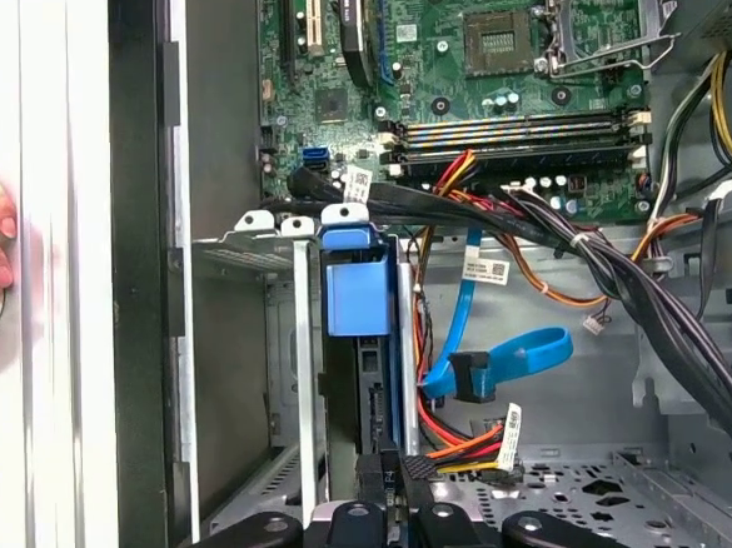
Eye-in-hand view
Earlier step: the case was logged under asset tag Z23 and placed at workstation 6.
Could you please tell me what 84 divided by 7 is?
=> 84 divided by 7 is 12.
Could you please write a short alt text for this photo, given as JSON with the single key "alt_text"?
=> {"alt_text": "Inside of an open desktop computer case, with a green board, bundled cables and a blue plastic part, seen above a black gripper."}
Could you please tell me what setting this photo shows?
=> It shows the inside of an open metal computer case.
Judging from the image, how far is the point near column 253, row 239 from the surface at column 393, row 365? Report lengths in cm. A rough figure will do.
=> About 7 centimeters.
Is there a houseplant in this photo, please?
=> No, there is no houseplant in the photo.
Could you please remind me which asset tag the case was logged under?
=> Asset tag Z23
